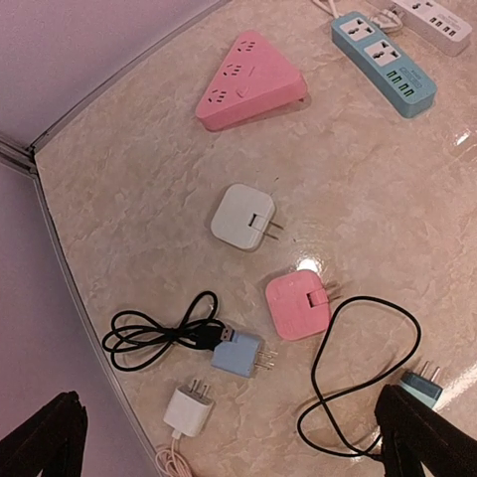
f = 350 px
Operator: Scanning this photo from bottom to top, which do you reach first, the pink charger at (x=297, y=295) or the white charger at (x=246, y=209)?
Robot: the pink charger
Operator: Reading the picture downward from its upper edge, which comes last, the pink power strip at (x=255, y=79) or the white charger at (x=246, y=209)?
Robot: the white charger
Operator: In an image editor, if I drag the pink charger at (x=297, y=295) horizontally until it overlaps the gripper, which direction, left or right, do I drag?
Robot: left
